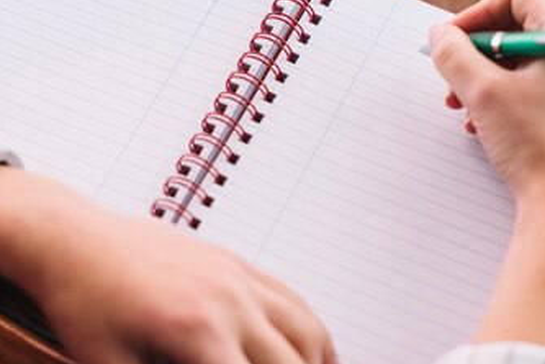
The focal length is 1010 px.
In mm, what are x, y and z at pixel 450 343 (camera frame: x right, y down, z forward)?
(101, 92, 587)

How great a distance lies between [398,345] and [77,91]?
27cm

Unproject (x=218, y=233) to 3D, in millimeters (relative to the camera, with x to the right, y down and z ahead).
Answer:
(-33, 31, 617)

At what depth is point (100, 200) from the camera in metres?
0.62

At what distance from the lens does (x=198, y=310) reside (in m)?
0.54

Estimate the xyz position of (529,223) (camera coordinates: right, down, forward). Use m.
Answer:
(0.15, 0.02, 0.60)

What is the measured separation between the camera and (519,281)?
0.58m

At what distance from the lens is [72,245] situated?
0.57m

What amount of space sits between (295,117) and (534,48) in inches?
6.1

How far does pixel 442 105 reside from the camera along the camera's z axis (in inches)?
26.4

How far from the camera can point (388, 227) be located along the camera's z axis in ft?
2.05

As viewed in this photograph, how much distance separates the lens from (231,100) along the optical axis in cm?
66

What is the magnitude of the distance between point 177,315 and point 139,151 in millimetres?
144

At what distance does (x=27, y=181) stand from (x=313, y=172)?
0.18 meters

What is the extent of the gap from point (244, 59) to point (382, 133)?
0.10 metres

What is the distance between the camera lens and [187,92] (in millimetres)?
667

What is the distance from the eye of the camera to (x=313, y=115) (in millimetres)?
663

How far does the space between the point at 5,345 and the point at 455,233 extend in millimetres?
278
